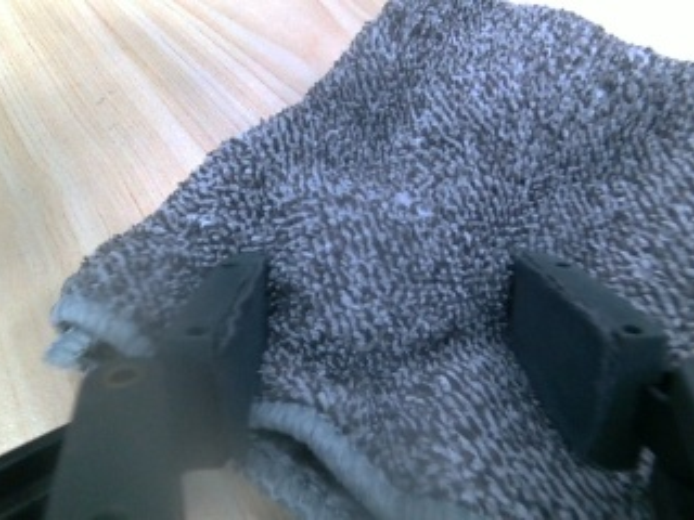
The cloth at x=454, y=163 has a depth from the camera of 4 in.
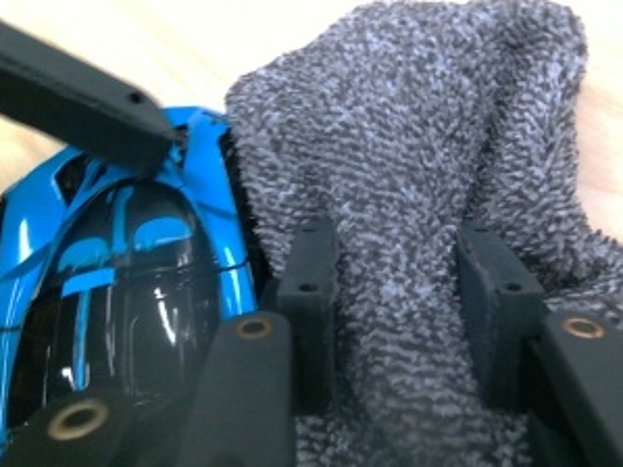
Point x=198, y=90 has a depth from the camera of 6 in.
